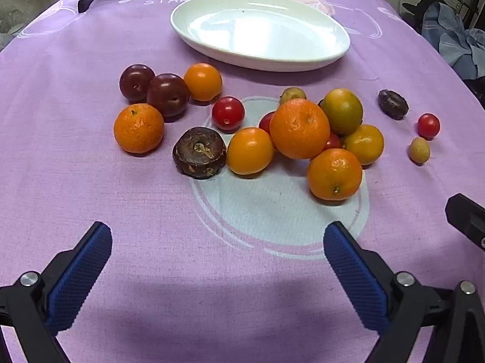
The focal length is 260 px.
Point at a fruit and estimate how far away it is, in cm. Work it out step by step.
Location: (299, 128)
Edge pixels: (286, 101), (312, 158)
Span in pixels = √((312 − 286)² + (158 − 101)²) = 63 px
Actual span ≈ 4.5 cm
Distance from the camera = focal length × actual span / span in pixels = 260 × 4.5 / 63 = 18.6 cm
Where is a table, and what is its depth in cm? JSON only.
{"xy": [52, 111], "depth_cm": 24.9}
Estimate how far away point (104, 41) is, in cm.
34.0
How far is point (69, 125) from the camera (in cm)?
23.6
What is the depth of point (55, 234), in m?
0.17
